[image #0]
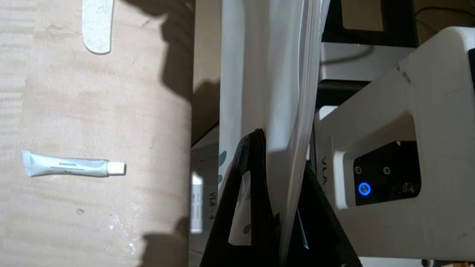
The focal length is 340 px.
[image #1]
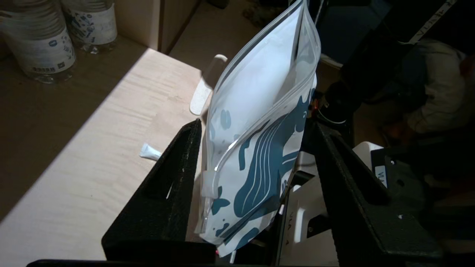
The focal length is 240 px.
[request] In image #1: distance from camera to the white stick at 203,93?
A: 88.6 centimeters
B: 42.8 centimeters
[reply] B
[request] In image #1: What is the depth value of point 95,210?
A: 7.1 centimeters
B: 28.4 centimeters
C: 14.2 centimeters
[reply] B
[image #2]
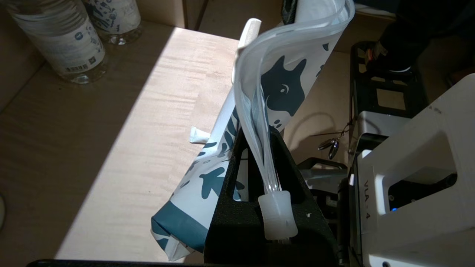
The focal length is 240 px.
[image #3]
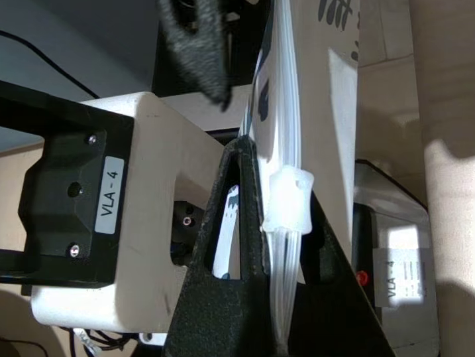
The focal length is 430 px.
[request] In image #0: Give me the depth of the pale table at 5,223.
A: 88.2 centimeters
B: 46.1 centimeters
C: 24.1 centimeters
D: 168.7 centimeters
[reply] C
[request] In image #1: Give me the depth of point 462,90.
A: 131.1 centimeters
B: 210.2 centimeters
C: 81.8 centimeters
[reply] A
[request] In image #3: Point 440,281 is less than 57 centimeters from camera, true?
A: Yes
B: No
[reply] A
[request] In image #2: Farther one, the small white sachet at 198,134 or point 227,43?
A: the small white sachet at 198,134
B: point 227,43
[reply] B
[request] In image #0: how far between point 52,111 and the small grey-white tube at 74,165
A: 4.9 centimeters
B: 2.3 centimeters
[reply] A
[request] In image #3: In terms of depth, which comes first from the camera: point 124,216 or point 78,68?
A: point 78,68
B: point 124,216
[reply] B
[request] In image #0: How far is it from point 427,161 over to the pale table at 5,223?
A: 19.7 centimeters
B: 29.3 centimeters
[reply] B
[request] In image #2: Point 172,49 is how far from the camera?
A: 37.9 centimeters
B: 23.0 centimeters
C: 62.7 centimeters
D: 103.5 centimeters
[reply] A
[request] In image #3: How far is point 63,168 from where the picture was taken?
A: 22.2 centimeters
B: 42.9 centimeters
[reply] A
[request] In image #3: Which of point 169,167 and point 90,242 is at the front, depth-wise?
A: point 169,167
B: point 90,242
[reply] B
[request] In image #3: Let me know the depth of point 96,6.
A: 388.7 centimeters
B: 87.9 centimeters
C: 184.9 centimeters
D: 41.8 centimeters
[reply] B
